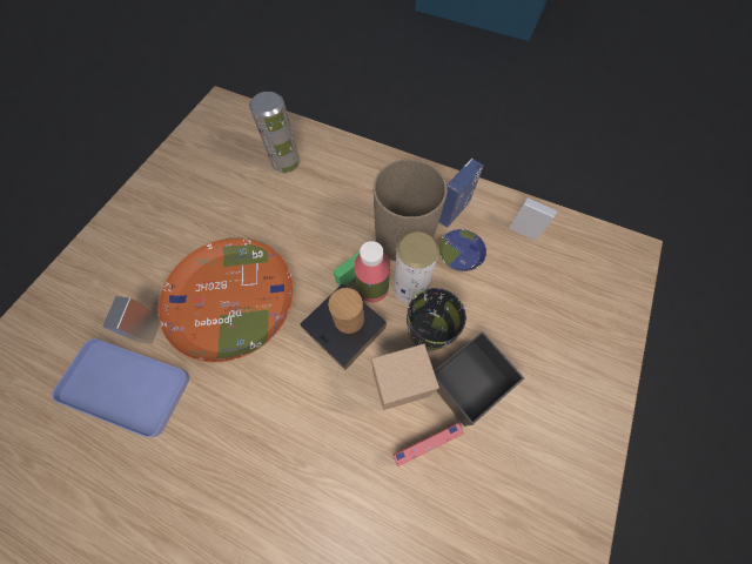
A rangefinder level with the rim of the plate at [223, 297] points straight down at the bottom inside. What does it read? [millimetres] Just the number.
18
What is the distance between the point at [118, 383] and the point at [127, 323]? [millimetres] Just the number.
100
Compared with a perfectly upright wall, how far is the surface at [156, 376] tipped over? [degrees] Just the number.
90
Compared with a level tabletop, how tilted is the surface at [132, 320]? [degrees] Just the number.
90
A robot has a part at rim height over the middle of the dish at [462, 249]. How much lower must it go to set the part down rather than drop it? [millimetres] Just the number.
11
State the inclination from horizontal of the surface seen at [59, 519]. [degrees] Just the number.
0
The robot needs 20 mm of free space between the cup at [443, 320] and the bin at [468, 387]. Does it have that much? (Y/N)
N.
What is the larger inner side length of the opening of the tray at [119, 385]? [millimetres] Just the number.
163
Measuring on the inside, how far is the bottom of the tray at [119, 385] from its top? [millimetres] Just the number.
11
